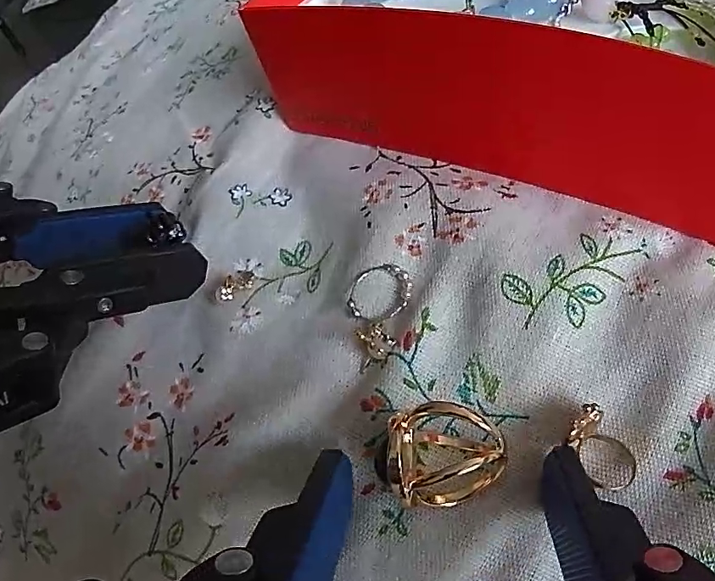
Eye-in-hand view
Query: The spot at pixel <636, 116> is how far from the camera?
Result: 11cm
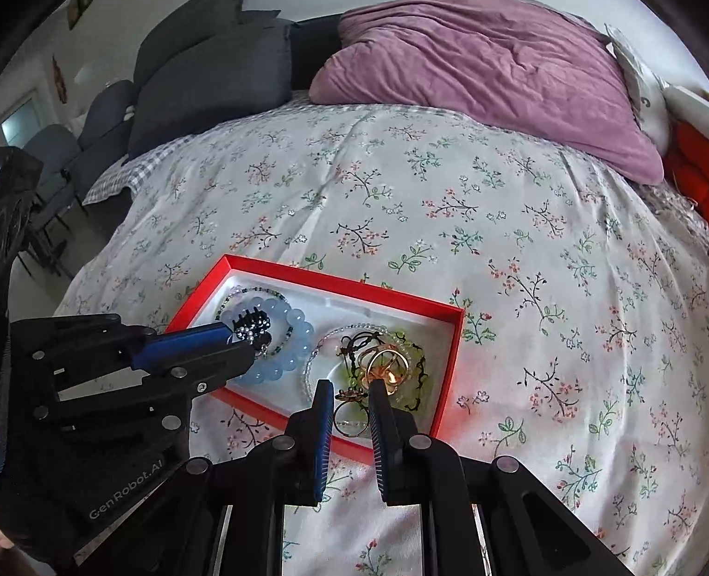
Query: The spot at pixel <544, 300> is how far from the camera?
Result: 21cm
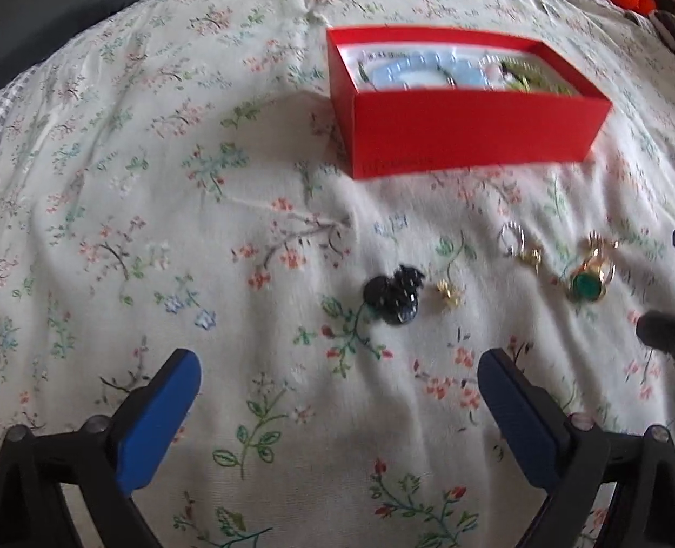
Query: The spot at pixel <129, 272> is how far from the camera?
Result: 15cm
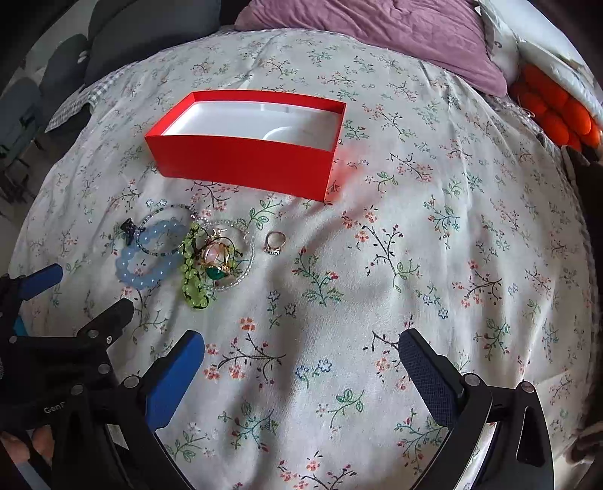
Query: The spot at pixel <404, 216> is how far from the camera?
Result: 20cm
